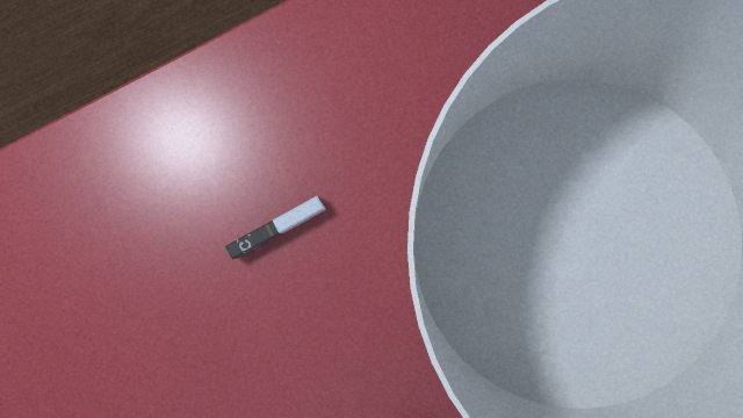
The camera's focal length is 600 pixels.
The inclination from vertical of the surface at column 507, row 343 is 90°.
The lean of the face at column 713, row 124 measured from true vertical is 4°.
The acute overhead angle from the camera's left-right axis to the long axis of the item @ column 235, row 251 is 29°.
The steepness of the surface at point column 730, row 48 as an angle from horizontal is 86°.
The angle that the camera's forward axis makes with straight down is 2°.
